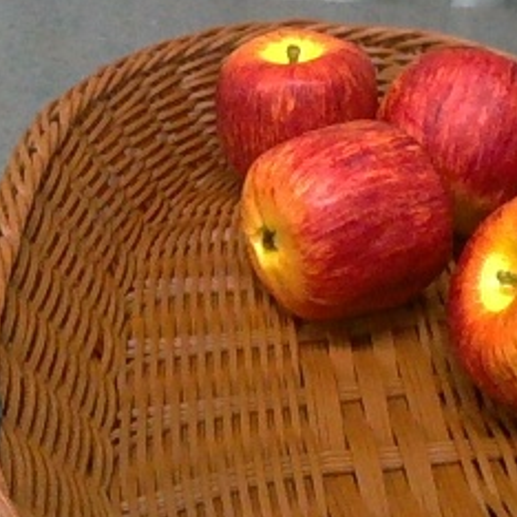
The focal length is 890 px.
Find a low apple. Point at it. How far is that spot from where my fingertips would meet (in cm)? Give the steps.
Where the fingertips would meet: pixel (354, 319), depth: about 10.2 cm
Low apple: pixel (292, 80), depth: about 33.9 cm
Forward = object depth - fingertip depth = 33.9 - 10.2 = 23.7 cm
Right of the fingertips: about 0.1 cm
Down from the fingertips: about -4.8 cm
Total distance = sqrt(forward^2 + right^2 + down^2) = sqrt(23.7^2 + 0.1^2 + (-4.8)^2) = 24.2 cm
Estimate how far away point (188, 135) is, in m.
0.394
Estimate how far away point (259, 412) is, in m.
0.276
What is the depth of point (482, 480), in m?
0.255
